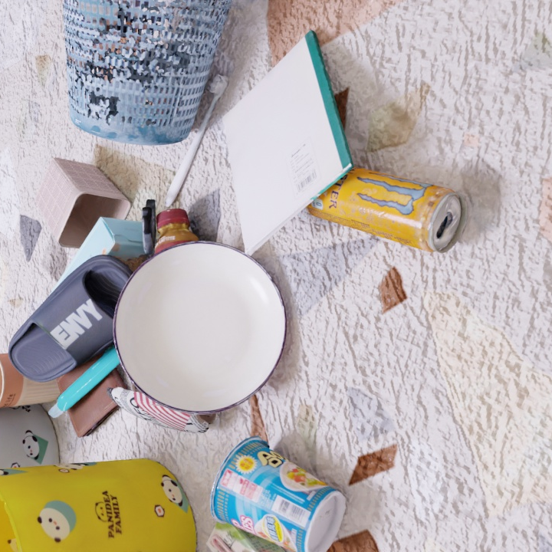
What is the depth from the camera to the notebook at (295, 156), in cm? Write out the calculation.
Opposite edges: (312, 32), (250, 254)
Real span across the view ≈ 24.1 cm
Span in the image = √((312 - 250)² + (254 - 32)²) = 230 px
Focal length ≈ 700 px
Distance from the camera = focal length · real span / span in the image = 700 · 24.1 / 230 = 73.3 cm
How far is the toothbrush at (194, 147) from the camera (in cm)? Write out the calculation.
Opposite edges: (222, 75), (169, 206)
Real span across the view ≈ 17.7 cm
Span in the image = √((222 - 169)² + (206 - 75)²) = 141 px
Distance from the camera = focal length · real span / span in the image = 700 · 17.7 / 141 = 87.9 cm
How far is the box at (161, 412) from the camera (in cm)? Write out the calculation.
Opposite edges: (108, 395), (209, 426)
Real span across the view ≈ 13.2 cm
Span in the image = √((209 - 108)² + (426 - 395)²) = 106 px
Distance from the camera = focal length · real span / span in the image = 700 · 13.2 / 106 = 87.2 cm
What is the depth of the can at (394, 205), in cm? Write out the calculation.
Opposite edges: (319, 196), (458, 236)
Real span across the view ≈ 13.6 cm
Span in the image = √((458 - 319)² + (236 - 196)²) = 145 px
Distance from the camera = focal length · real span / span in the image = 700 · 13.6 / 145 = 65.7 cm
